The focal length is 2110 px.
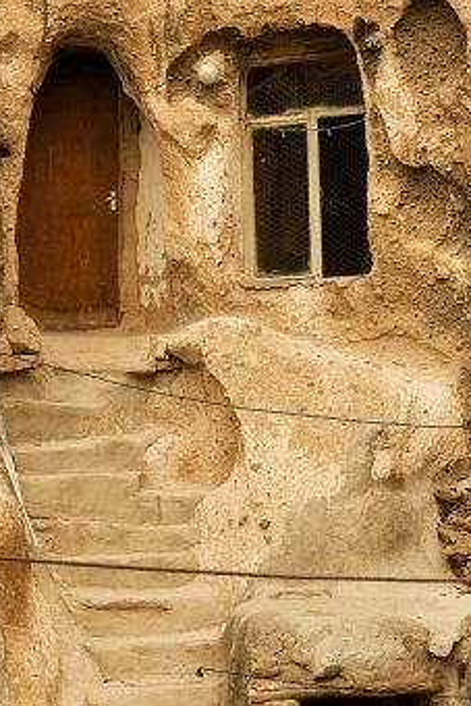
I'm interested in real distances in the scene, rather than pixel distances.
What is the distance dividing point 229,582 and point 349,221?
3.49 m

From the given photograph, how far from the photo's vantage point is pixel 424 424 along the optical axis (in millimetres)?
16129

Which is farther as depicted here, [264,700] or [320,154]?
[320,154]

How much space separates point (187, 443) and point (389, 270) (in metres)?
2.12

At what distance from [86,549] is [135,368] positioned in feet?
6.22

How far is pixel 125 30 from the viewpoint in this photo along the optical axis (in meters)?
17.4

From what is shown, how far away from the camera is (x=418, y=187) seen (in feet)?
55.0

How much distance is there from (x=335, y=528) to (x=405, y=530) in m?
0.60

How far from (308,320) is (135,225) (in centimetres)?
196

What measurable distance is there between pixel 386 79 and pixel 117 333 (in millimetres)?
3297

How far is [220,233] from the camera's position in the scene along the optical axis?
17433 mm

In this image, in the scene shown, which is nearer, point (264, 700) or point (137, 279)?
point (264, 700)

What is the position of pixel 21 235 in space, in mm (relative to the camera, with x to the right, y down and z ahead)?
(-1843, -1011, 18195)

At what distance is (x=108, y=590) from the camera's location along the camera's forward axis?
603 inches

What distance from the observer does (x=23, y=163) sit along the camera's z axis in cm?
1782

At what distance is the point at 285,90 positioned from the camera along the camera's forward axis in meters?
17.6

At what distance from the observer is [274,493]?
52.0ft

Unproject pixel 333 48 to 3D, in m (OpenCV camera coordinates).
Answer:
(0.80, -2.50, 17.36)

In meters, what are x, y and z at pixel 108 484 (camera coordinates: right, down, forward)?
(-0.96, 0.99, 15.96)

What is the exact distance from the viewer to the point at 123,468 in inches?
639
